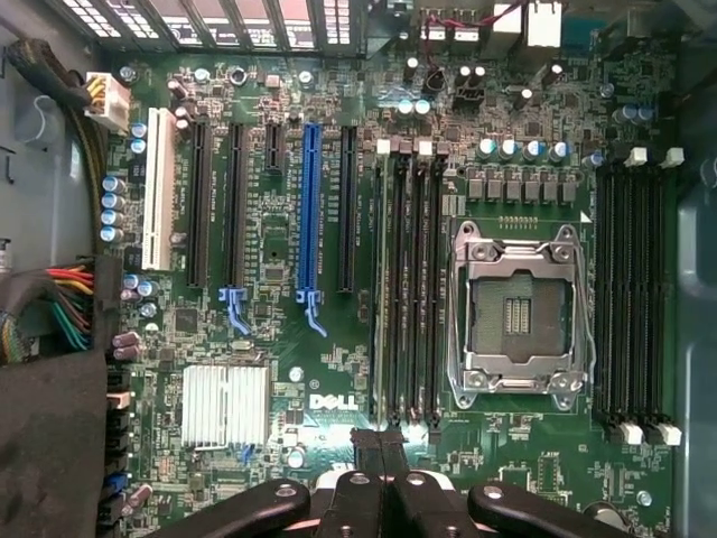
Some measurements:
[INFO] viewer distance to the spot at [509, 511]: 9.2 cm
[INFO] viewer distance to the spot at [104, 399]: 21.8 cm
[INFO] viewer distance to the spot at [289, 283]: 24.6 cm
